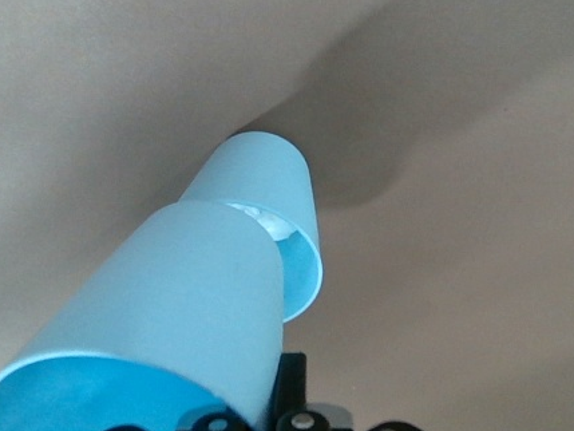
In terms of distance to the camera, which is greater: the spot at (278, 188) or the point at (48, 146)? the point at (48, 146)
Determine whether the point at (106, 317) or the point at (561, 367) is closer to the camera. the point at (106, 317)
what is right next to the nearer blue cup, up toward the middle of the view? another blue cup
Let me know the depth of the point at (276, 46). 0.247 m
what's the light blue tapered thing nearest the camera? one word Cup
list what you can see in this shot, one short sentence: Two light blue cups and some black gripper parts over a plain greyish-brown surface.
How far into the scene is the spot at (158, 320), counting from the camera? 0.125 m
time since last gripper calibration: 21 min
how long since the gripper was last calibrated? 21 min
